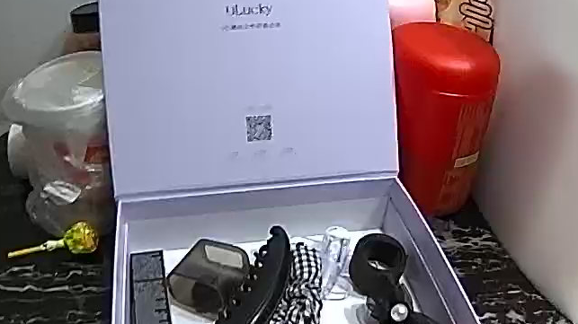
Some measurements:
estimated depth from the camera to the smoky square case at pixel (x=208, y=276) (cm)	37.8
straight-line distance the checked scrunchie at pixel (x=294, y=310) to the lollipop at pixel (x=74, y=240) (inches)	7.4
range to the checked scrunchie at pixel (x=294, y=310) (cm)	36.2
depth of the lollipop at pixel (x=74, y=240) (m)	0.436
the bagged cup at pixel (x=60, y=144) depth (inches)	16.2
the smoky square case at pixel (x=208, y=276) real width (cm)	5.8
